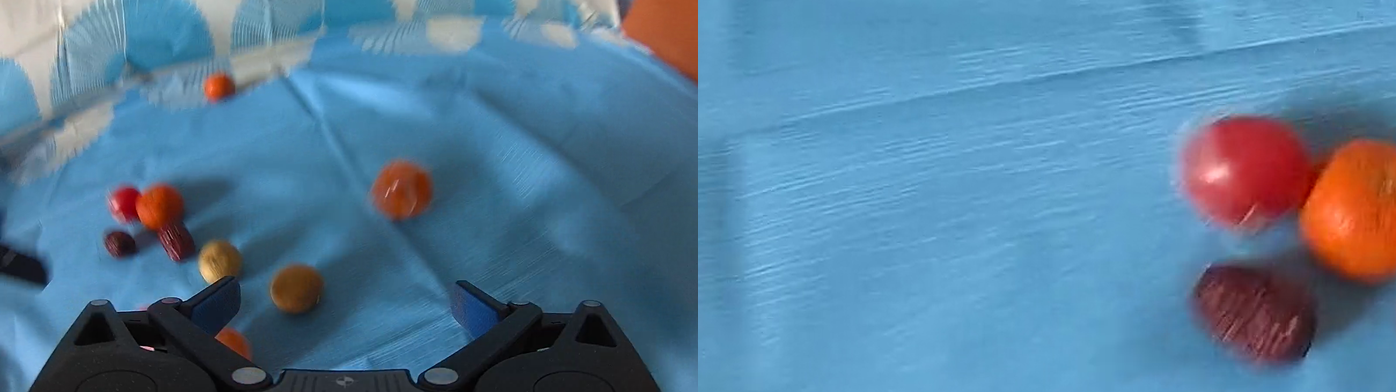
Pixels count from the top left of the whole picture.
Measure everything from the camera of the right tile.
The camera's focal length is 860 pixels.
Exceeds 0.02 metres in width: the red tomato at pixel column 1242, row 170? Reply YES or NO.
YES.
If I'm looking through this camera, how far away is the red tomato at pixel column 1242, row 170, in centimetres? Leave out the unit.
20.6
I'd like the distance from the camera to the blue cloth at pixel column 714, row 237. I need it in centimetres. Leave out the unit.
22.0
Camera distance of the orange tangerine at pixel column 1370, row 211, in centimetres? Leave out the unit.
20.1
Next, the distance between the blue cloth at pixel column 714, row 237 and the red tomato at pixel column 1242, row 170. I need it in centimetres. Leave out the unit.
13.8
